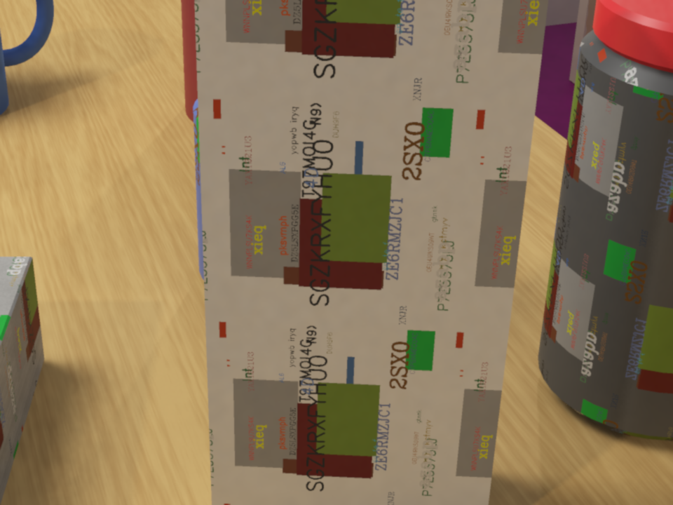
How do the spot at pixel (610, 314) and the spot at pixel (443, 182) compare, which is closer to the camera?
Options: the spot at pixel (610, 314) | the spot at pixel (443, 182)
the spot at pixel (443, 182)
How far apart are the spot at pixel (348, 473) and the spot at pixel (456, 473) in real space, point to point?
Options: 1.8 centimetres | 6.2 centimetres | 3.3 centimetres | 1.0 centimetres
3.3 centimetres
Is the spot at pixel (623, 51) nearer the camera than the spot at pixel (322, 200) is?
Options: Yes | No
No
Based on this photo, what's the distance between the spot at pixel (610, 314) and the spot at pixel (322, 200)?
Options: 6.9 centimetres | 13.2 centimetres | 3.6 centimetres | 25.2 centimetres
13.2 centimetres
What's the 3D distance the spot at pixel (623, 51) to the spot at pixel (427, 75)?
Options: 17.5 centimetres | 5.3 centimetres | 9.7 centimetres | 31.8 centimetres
9.7 centimetres
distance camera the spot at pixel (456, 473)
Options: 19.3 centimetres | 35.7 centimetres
35.7 centimetres
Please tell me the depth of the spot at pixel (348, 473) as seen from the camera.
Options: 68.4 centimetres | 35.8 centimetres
35.8 centimetres
